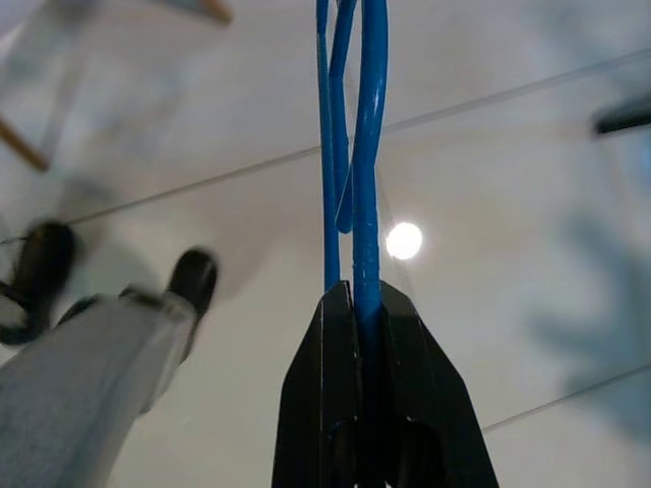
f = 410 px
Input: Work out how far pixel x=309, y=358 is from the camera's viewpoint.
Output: Approx. 2.9 inches
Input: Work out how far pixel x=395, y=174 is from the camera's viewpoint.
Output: Approx. 26.3 inches
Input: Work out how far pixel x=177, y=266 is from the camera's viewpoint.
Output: Approx. 22.8 inches
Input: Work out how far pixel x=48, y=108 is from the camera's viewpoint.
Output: Approx. 23.9 inches
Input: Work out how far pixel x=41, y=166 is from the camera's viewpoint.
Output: Approx. 23.7 inches
